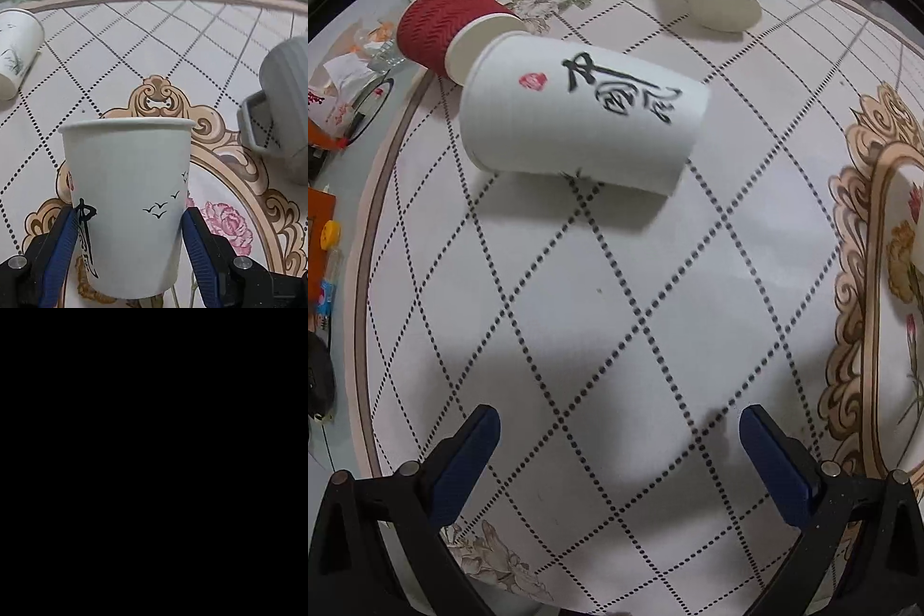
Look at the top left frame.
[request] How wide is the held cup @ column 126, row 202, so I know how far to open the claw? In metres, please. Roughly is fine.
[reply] 0.05 m
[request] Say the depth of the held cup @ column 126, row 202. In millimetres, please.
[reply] 100 mm
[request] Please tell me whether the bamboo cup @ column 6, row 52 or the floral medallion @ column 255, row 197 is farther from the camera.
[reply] The bamboo cup
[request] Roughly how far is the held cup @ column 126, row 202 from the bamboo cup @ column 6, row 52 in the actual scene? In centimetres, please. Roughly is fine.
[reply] 21 cm
